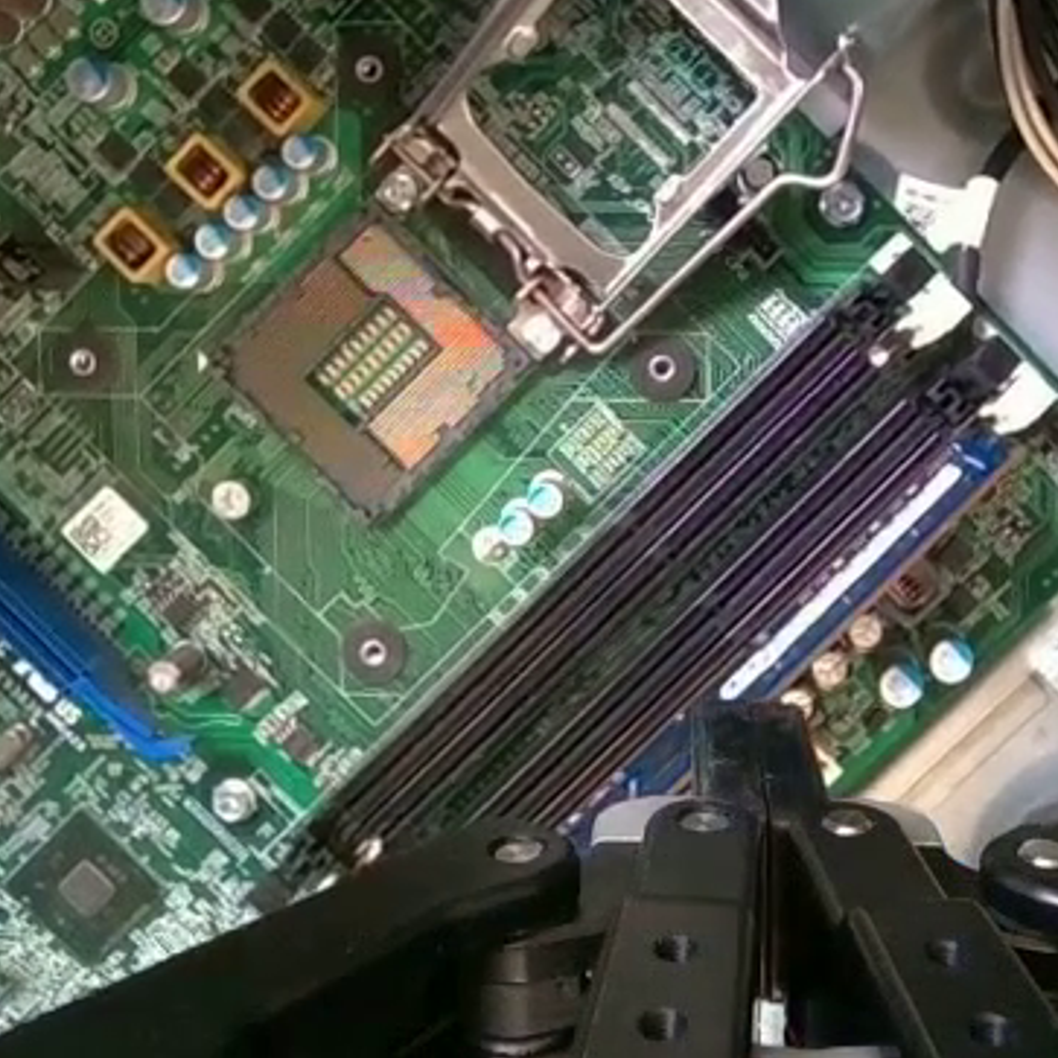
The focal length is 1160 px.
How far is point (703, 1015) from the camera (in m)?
0.080
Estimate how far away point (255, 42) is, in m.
0.206
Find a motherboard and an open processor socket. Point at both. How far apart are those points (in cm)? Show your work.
Motherboard: at (1, 255), depth ~ 20.0 cm
Open processor socket: at (392, 357), depth ~ 20.9 cm
Offset in the image plane ~ 6.9 cm
Depth offset = 20.9 - 20.0 = 0.9 cm
Total distance = sqrt(offset in the image plane**2 + depth offset**2) = sqrt(6.9**2 + 0.9**2) = 7.0 cm
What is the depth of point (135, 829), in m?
0.216
